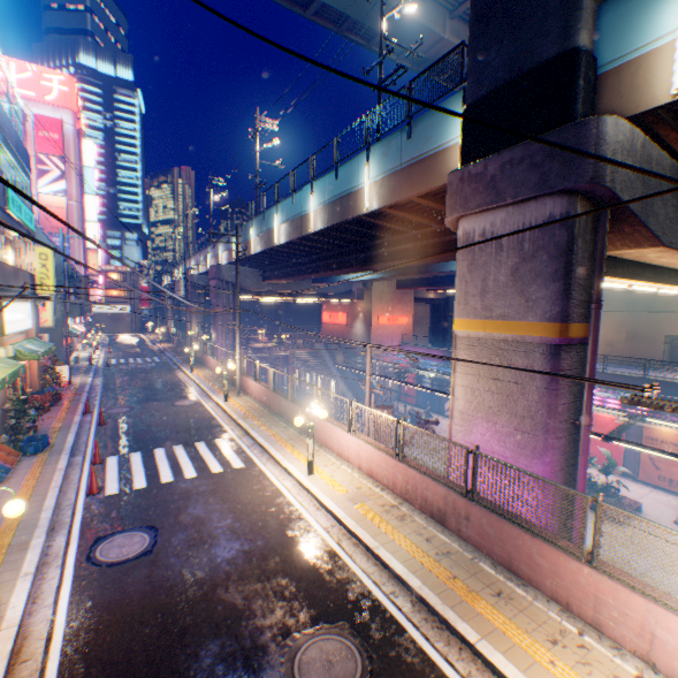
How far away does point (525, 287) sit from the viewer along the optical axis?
864 centimetres

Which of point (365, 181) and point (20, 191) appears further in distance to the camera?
point (365, 181)

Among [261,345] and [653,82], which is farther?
[261,345]

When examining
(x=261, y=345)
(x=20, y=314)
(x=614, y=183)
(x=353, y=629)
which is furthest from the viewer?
(x=261, y=345)

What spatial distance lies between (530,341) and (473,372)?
1863mm

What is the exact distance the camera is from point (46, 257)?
19.9m

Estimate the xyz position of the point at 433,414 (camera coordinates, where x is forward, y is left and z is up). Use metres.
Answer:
(40.01, -10.43, -8.38)

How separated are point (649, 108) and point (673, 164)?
2715 mm

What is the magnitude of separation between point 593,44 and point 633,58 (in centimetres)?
104

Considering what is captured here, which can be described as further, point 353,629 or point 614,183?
point 614,183

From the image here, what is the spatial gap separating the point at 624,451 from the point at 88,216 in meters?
62.8

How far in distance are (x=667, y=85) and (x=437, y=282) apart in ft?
106

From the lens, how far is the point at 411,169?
13.0m

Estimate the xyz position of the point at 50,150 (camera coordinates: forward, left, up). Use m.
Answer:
(44.96, 34.14, 22.31)

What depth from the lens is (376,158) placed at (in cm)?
1467

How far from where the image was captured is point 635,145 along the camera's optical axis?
307 inches

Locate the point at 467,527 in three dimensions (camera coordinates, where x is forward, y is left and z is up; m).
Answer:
(8.26, -2.96, -4.32)

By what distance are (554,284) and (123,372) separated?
32.0 metres

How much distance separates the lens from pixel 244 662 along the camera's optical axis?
569cm

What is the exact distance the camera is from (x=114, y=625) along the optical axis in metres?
6.37

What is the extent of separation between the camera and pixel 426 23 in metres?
23.4

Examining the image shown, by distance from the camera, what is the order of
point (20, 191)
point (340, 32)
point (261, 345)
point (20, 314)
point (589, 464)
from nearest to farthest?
point (20, 191) → point (20, 314) → point (589, 464) → point (340, 32) → point (261, 345)

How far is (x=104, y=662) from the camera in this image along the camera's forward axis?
5702mm
